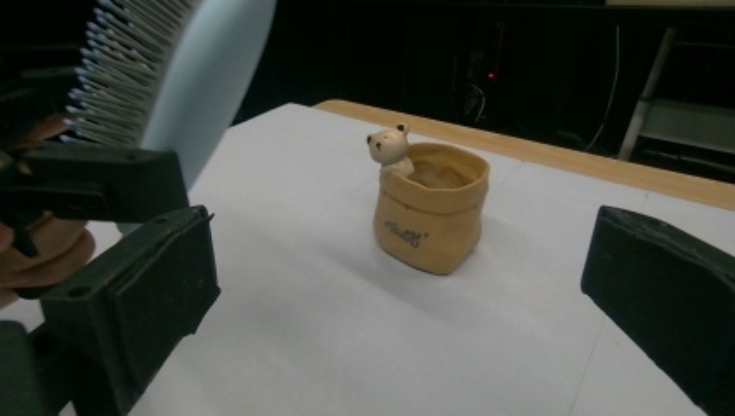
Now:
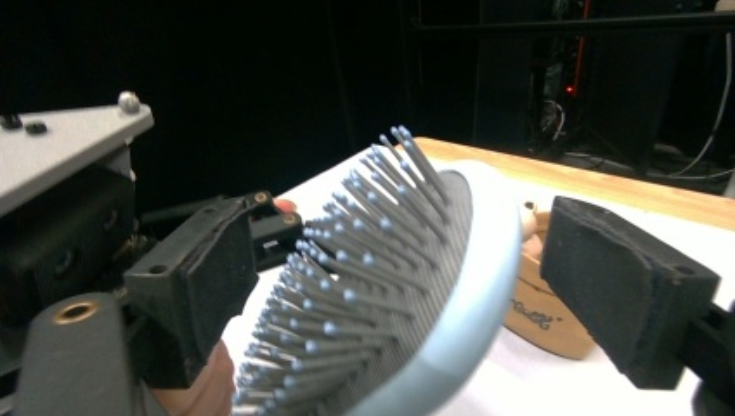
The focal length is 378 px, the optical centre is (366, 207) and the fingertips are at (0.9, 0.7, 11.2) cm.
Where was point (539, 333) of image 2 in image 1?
[411, 251]
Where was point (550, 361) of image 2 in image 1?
[419, 278]
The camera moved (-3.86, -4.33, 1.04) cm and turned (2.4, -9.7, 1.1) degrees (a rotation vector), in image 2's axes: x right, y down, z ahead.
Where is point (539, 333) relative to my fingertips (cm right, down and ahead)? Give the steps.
Match in image 1: (411, 251)
Lens distortion: small
Corrected for the turn = (411, 251) rotated by (-2.4, 9.7, -1.1) degrees = (479, 268)
Shift in y = 268 - 333 = -65 px
Pixels from centre = 268 - 207 = 61 px
Depth = (focal length * move down - pixels from centre * move ahead) / shift = (378 * (-4.33) - 61 * 1.04) / (-65) = (-1636.74 - 63.44) / (-65) = -1700.18 / (-65) = 26.2 cm
Right of the camera = (x - centre x) * depth / focal length = (539 - 366) * 26.2 / 378 = 12.0 cm
Down from the camera = (y - centre y) * depth / focal length = (333 - 207) * 26.2 / 378 = 8.7 cm
From the fingertips = (right, down, depth) - fingertips = (12.0, 8.7, 26.2) - (0.9, 0.7, 11.2) = (11.1, 8.0, 15.0) cm
Between the fingers? no
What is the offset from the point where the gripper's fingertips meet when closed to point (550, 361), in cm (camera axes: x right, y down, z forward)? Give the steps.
Match in image 1: (419, 278)
Lens distortion: small
Corrected for the turn = (419, 278) rotated by (-2.4, 9.7, -1.1) degrees = (489, 296)
Shift in y = 296 - 361 = -65 px
Pixels from centre = 296 - 207 = 89 px
Depth = (focal length * move down - pixels from centre * move ahead) / shift = (378 * (-4.33) - 89 * 1.04) / (-65) = (-1636.74 - 92.56) / (-65) = -1729.3 / (-65) = 26.6 cm
Right of the camera = (x - centre x) * depth / focal length = (550 - 366) * 26.6 / 378 = 12.9 cm
Down from the camera = (y - centre y) * depth / focal length = (361 - 207) * 26.6 / 378 = 10.8 cm
From the fingertips = (right, down, depth) - fingertips = (12.9, 10.8, 26.6) - (0.9, 0.7, 11.2) = (12.0, 10.1, 15.4) cm
Between the fingers? no
